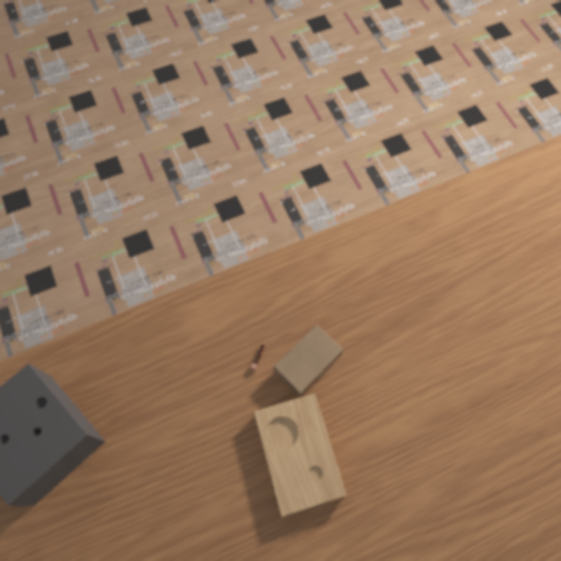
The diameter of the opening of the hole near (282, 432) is 3.0 centimeters.
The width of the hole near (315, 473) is 1.3 centimeters.
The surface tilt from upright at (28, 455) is 90 deg.
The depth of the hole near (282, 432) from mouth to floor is 0.5 centimeters.
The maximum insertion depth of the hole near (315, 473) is 0.3 centimeters.
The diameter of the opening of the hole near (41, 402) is 1.0 centimeters.
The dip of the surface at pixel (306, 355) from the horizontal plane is 0 deg.
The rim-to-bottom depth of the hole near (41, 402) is 0.6 centimeters.
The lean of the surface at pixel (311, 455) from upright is 90 deg.
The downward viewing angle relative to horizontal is 67 deg.
